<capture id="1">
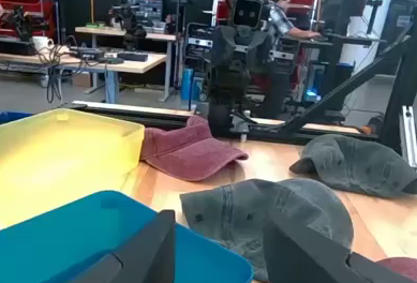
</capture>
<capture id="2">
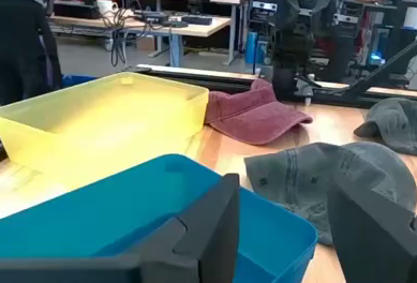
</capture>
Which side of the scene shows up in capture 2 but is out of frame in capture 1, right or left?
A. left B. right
A.

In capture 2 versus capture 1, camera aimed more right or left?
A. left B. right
A.

